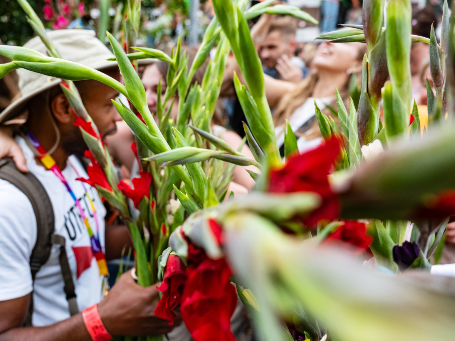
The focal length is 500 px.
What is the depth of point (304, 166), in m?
0.345
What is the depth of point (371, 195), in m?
0.323
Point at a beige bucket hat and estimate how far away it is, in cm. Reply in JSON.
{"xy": [69, 51], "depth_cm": 108.2}
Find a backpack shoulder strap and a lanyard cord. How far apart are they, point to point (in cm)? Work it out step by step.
Backpack shoulder strap: pixel (42, 227), depth ≈ 101.3 cm
Lanyard cord: pixel (78, 205), depth ≈ 113.7 cm
Gap across the image ≈ 6.0 cm
Depth gap = 113.7 − 101.3 = 12.4 cm
Straight-line distance = √(gap across the image² + depth gap²) = √(6.0² + 12.4²) = 13.8 cm
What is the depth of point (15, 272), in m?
0.970
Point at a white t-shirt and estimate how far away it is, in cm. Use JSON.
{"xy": [13, 240], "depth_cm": 96.7}
